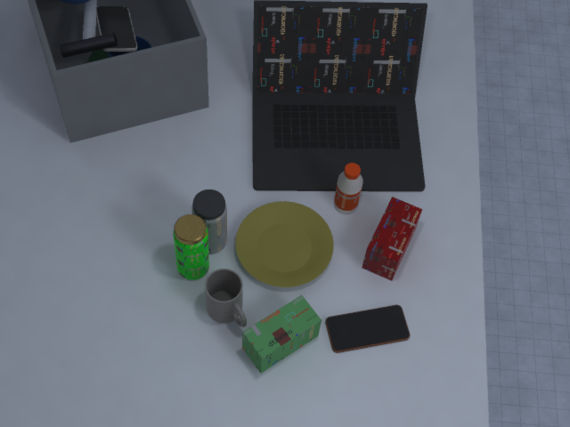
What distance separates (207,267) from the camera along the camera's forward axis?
5.824 ft

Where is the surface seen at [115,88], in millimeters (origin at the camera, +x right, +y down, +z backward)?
(-334, -246, -1834)

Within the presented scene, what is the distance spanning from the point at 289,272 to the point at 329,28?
51.4 cm

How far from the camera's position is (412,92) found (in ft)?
6.59

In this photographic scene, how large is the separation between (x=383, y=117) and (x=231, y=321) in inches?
22.30

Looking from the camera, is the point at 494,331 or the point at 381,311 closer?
the point at 381,311

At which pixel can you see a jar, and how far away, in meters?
(212, 217), 1.693 meters

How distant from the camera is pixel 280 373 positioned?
1.70 meters

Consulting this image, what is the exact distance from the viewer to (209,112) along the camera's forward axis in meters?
1.99

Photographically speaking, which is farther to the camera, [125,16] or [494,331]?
[494,331]

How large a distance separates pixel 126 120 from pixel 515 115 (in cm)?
170.5

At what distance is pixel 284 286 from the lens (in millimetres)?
1761

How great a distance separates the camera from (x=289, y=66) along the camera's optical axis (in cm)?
196.0

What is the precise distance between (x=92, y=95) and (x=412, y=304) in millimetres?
743

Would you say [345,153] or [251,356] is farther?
[345,153]

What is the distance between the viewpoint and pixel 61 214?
6.040ft

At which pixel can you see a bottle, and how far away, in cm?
(348, 189), 179.5 cm

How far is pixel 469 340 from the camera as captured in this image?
68.75 inches

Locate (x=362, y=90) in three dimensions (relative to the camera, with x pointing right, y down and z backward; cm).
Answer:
(16.5, -26.5, -200.1)
